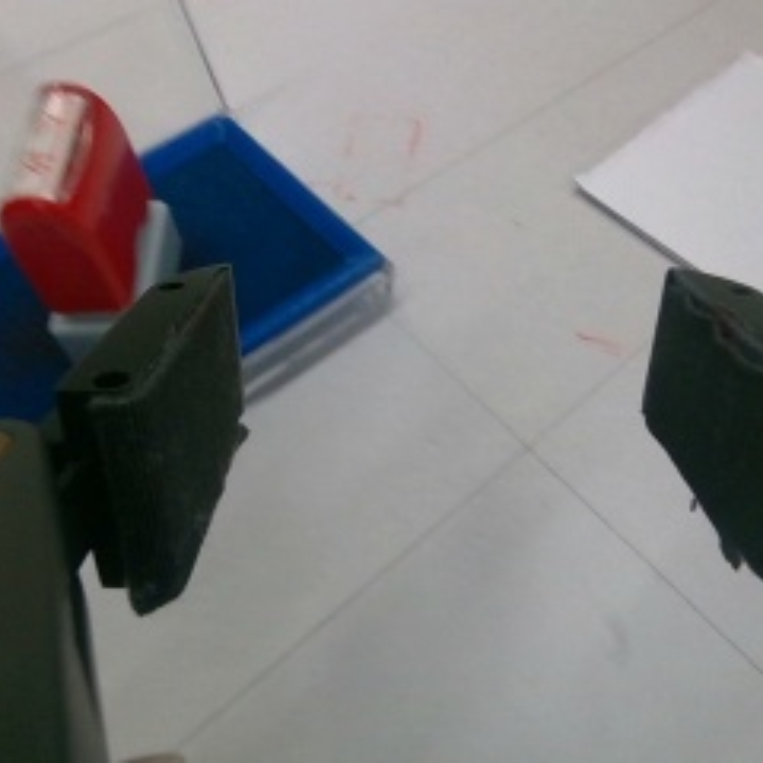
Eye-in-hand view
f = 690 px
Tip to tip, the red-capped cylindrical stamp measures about 5.0 cm.
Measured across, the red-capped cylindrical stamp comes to 3.3 cm.
